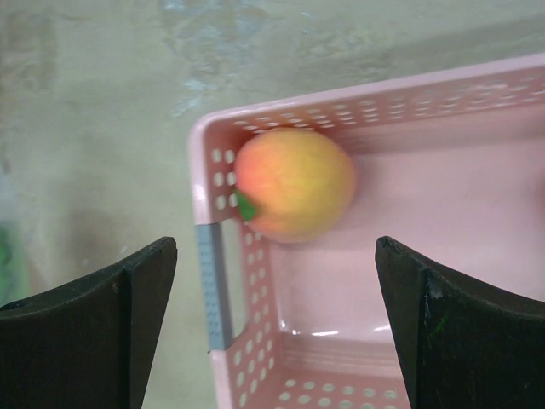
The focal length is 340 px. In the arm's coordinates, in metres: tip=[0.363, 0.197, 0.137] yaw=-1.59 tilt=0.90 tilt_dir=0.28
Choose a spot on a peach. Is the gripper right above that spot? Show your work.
Peach: at (294, 183)
Going straight down, the gripper lands at: (304, 232)
Gap right in the image ≈ -0.005 m
Gap up in the image ≈ 0.028 m
Image right, in the arm's axes = (cos(yaw), sin(yaw)) = (cos(-1.59), sin(-1.59)) = (-0.019, -1.000)
Image up, in the arm's axes = (-sin(yaw), cos(yaw)) = (1.000, -0.019)
Move = gap right * image right + gap up * image up = -0.005 * (-0.019, -1.000) + 0.028 * (1.000, -0.019) = (0.028, 0.004) m
Goal = tip + move = (0.363, 0.197) + (0.028, 0.004) = (0.391, 0.201) m
Length of the move = sqrt(0.028^2 + 0.004^2) = 0.028 m
Lined up (within 0.02 m)? 0.028 >= 0.02, so no
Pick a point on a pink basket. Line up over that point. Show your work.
Pink basket: at (223, 281)
Going straight down, the gripper lands at: (304, 232)
Gap right in the image ≈ -0.052 m
Gap up in the image ≈ -0.033 m
Image right, in the arm's axes = (cos(yaw), sin(yaw)) = (cos(-1.59), sin(-1.59)) = (-0.019, -1.000)
Image up, in the arm's axes = (-sin(yaw), cos(yaw)) = (1.000, -0.019)
Move = gap right * image right + gap up * image up = -0.052 * (-0.019, -1.000) + (-0.033) * (1.000, -0.019) = (-0.032, 0.053) m
Goal = tip + move = (0.363, 0.197) + (-0.032, 0.053) = (0.331, 0.250) m
Length of the move = sqrt((-0.032)^2 + 0.053^2) = 0.062 m
Lined up before the move (within 0.02 m)? 0.062 >= 0.02, so no
